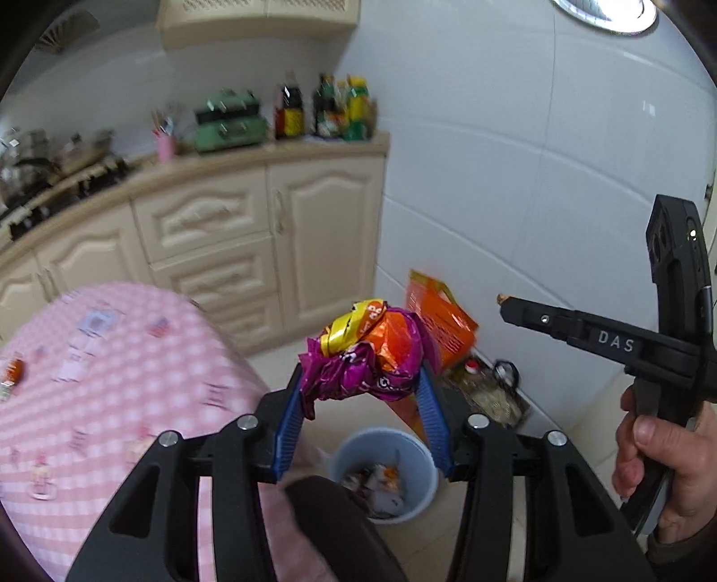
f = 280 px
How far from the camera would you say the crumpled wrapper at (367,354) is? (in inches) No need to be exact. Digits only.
4

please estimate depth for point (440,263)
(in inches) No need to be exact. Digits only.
32

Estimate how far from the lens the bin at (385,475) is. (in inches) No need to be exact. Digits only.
27

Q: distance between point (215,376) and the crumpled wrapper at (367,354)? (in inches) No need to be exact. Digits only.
6

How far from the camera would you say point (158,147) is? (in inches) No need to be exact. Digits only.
29

